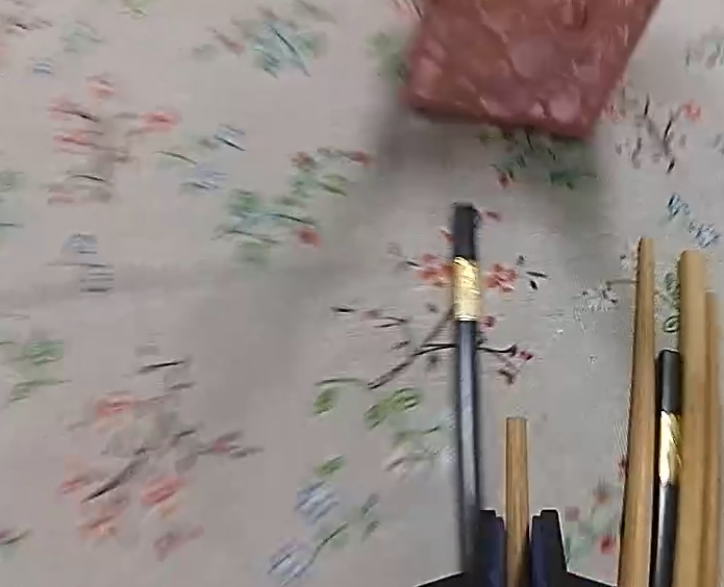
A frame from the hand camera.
Query: Can you tell how far the spot at (22, 468) is from the camera?
Result: approx. 6.3 inches
Query: If you measured from the camera, how much farther would the spot at (7, 80) be than the spot at (435, 35)?
Result: approx. 1.6 inches
Query: how far apart the spot at (435, 35) and the spot at (126, 411)
Result: approx. 5.5 inches
Query: distance camera the spot at (249, 316)
Result: approx. 7.1 inches
Query: Depth to the spot at (126, 411), please.
Result: approx. 6.6 inches
Query: What is the distance between the camera and the spot at (258, 468)?
Result: approx. 6.3 inches
